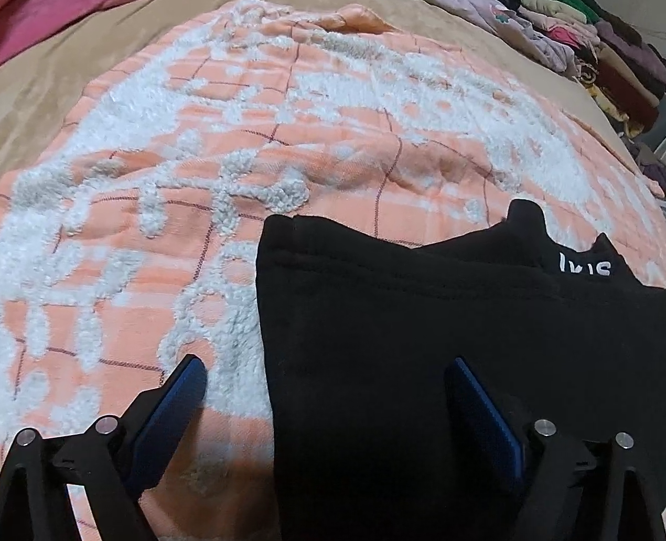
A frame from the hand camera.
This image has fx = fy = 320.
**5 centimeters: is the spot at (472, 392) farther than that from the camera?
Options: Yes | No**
Yes

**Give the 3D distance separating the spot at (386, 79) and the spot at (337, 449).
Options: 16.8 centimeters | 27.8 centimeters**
27.8 centimeters

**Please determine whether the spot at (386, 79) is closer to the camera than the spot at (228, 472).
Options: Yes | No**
No

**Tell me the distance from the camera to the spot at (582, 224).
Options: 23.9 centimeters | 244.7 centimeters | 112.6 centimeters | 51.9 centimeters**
23.9 centimeters

